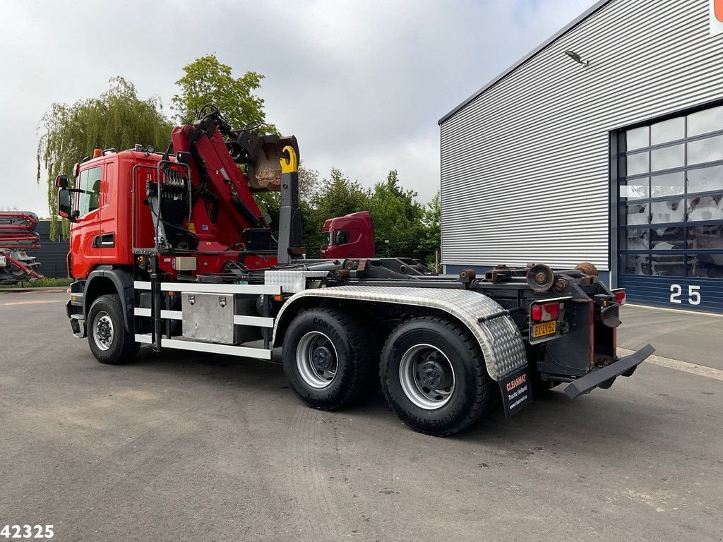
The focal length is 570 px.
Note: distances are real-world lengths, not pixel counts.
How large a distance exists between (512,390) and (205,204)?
5.64 m

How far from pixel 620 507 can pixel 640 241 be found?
14535 mm

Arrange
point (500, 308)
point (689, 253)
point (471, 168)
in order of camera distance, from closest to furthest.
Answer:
point (500, 308) → point (689, 253) → point (471, 168)

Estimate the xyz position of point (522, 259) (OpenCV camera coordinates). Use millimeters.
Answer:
(6094, -442, 21453)

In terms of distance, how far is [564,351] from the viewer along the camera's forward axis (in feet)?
16.1

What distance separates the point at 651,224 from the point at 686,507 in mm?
14112

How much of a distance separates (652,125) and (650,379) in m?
11.3

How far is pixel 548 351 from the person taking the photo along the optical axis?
4969 millimetres

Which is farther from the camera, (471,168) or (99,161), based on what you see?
(471,168)

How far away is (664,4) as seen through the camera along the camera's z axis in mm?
15188

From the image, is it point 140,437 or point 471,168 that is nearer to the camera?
point 140,437

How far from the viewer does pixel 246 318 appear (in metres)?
6.44

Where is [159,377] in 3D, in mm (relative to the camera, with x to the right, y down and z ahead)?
(-2609, 1380, 7293)

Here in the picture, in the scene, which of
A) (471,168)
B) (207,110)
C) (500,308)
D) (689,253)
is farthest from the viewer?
(471,168)

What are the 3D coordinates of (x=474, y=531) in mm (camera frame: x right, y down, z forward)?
(638, 1473, 3201)

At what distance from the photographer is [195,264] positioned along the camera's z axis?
7.79 metres

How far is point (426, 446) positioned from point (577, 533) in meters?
1.61

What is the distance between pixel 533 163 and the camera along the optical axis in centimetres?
2075

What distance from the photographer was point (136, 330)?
7793 mm

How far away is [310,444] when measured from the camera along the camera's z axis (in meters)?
4.66

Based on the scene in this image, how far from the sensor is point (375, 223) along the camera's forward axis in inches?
1526

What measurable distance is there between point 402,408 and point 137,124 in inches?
1081

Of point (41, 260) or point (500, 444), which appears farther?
point (41, 260)
